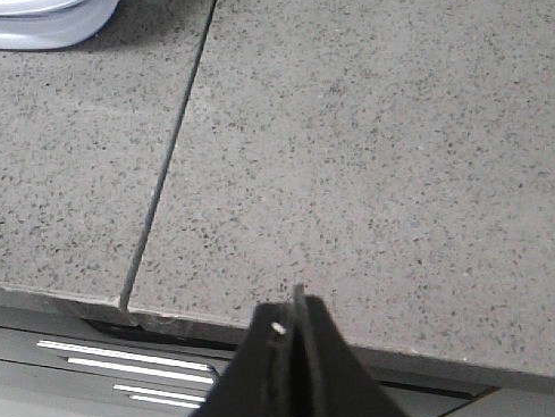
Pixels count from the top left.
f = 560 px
Find which of the surface at (430, 155) and the surface at (496, 335) lies farther from the camera.
Answer: The surface at (430, 155)
dist the surface at (342, 326) to the surface at (376, 2)? (in centimeters)
Answer: About 20.9 cm
Depth reading at the surface at (481, 307)? (in centimeters)
Answer: About 26.2 cm
